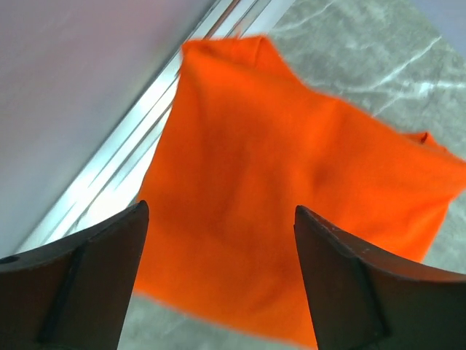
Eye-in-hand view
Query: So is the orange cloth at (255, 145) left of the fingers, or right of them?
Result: right
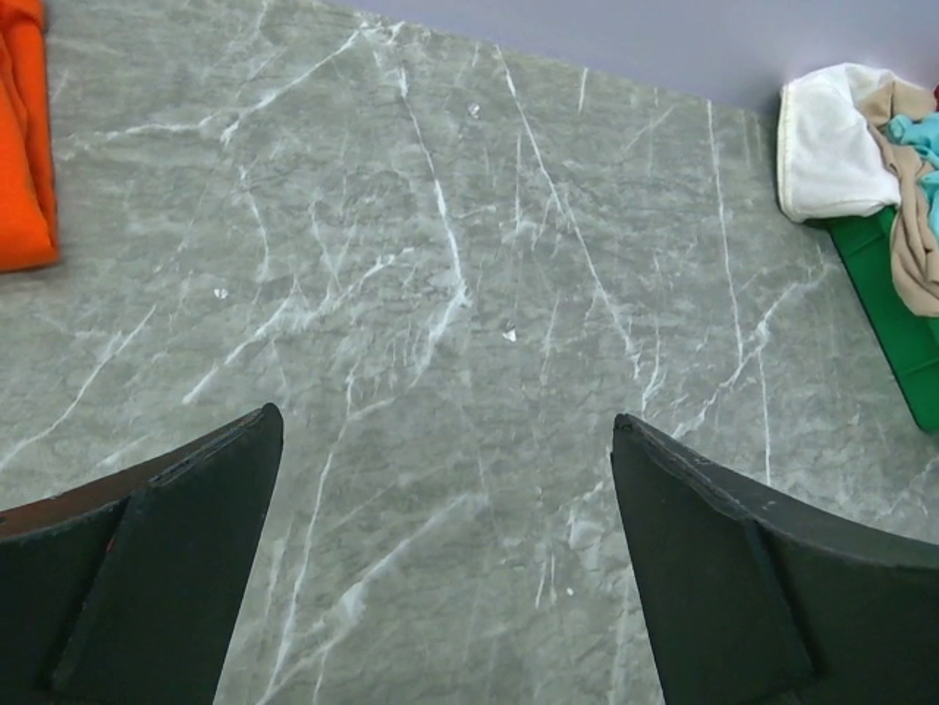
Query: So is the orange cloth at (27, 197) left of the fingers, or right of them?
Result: left
